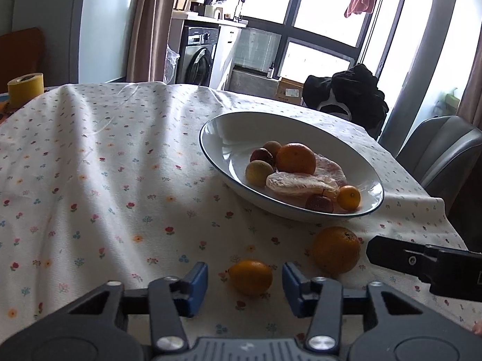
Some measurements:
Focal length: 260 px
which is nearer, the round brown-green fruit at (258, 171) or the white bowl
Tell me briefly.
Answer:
Closer: the round brown-green fruit
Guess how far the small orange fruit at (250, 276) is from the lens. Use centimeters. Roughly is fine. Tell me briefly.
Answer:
16 cm or so.
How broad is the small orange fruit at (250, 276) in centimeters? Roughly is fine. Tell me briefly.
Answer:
About 3 cm.
